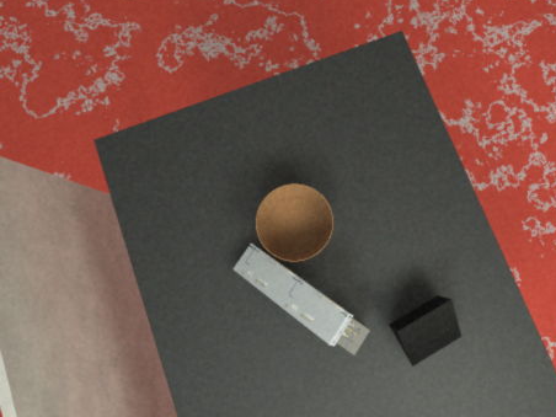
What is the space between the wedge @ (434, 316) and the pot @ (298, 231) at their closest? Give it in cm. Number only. 20.0
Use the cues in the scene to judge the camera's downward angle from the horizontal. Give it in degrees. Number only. 82
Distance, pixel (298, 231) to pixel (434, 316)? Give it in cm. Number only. 31.2
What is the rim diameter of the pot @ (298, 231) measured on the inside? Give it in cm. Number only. 14.5
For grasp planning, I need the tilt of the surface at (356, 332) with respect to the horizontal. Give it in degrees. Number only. 1
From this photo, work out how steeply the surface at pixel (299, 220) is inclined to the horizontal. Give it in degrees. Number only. 0
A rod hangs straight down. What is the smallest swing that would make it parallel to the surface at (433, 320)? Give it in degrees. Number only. 44
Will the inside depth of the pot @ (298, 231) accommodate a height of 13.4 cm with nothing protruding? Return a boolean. false
